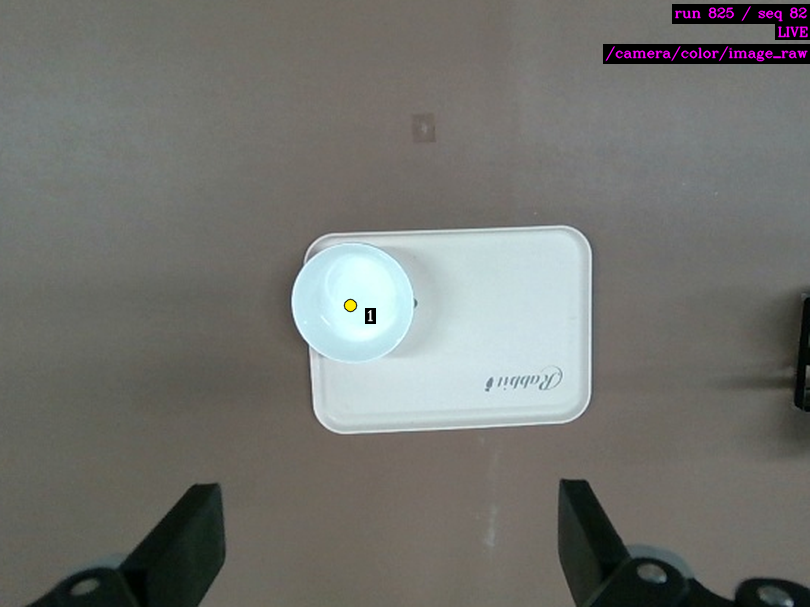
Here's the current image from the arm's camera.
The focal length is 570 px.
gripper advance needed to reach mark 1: 43.0 centimeters
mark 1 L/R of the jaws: left
